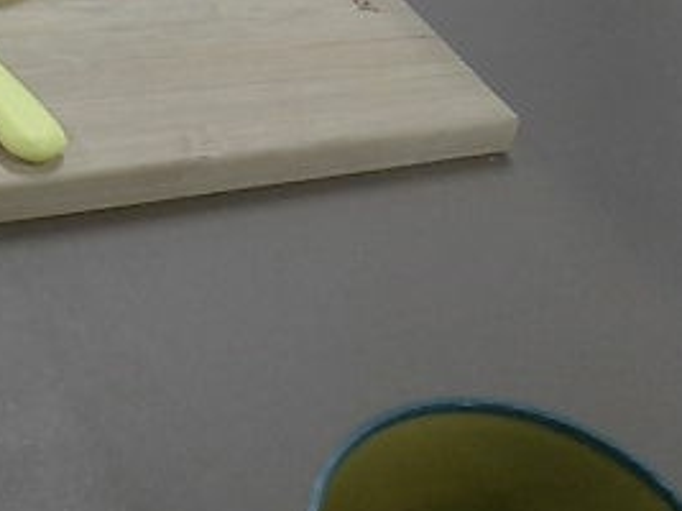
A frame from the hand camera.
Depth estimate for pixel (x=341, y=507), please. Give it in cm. 23.4 cm.
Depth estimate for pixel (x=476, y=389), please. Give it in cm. 38.9 cm.
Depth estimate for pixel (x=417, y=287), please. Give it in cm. 42.2 cm.
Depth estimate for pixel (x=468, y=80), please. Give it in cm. 51.2 cm.
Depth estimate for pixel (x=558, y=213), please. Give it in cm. 48.2 cm.
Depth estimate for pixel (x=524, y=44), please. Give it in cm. 58.5 cm.
